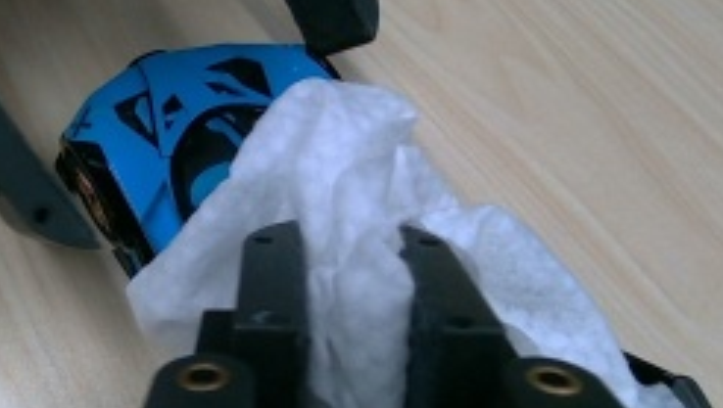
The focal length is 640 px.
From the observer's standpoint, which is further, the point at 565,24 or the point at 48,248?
the point at 565,24

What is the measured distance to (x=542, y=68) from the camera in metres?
0.217

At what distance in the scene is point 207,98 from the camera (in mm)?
146

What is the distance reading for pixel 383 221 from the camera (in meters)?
0.086

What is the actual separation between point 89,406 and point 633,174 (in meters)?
0.161

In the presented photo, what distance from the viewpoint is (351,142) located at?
8.7 cm

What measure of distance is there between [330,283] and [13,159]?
2.48 inches

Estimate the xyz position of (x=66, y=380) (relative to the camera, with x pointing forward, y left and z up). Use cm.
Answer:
(12.2, 6.0, -3.6)

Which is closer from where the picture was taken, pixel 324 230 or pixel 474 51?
pixel 324 230

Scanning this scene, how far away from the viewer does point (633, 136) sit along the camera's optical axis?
0.208 m

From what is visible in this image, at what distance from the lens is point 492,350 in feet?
0.227

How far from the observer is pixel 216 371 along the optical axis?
6.1cm

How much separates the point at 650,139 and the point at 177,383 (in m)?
0.187

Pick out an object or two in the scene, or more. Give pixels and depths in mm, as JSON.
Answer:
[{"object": "white wipe", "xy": [345, 192], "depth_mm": 84}]

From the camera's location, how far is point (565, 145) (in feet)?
0.651

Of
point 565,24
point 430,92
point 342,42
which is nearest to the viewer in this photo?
point 342,42

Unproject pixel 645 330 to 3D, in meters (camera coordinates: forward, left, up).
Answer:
(0.166, -0.069, -0.031)

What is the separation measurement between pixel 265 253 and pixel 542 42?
0.175 metres
